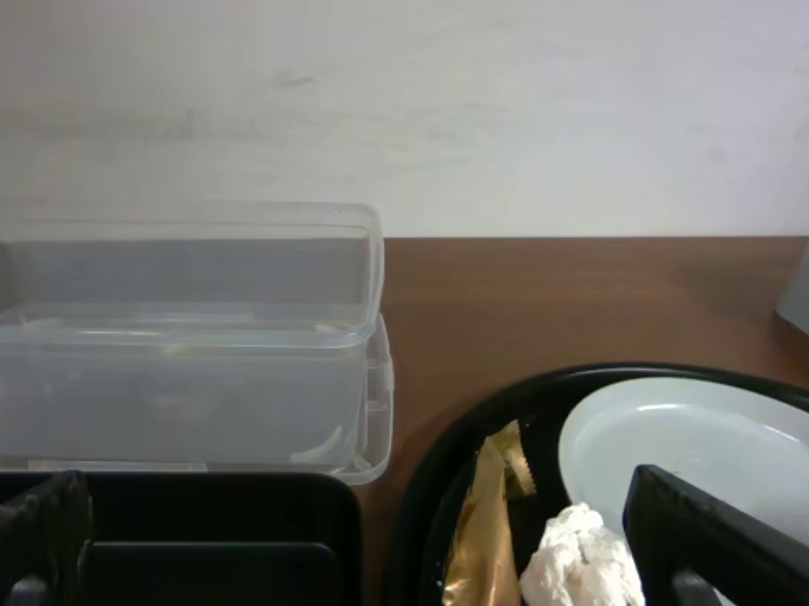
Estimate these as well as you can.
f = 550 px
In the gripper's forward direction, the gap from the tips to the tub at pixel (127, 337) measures 15.7 centimetres.
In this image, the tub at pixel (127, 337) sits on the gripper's left.
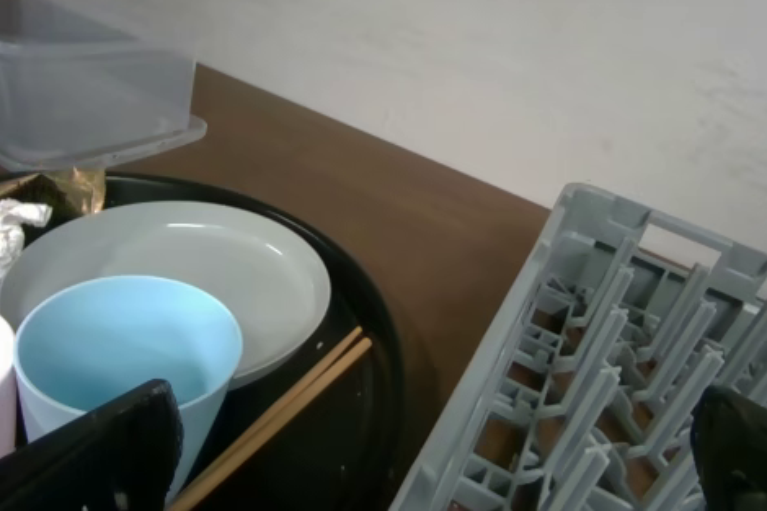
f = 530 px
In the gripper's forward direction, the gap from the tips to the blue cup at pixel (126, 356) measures 11.4 centimetres.
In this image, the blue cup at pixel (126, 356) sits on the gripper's left.
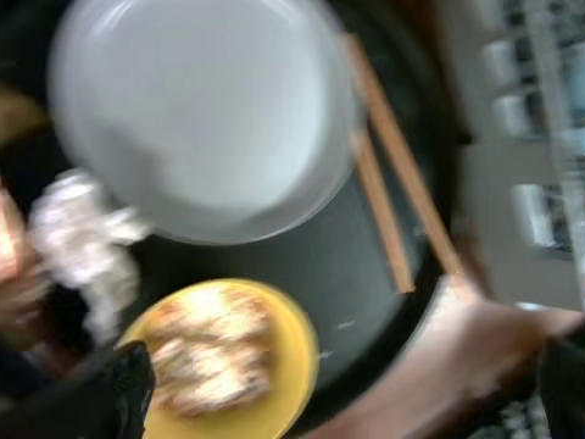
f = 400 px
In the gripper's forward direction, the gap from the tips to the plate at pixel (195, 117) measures 20.2 centimetres.
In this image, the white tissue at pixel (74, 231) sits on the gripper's left.
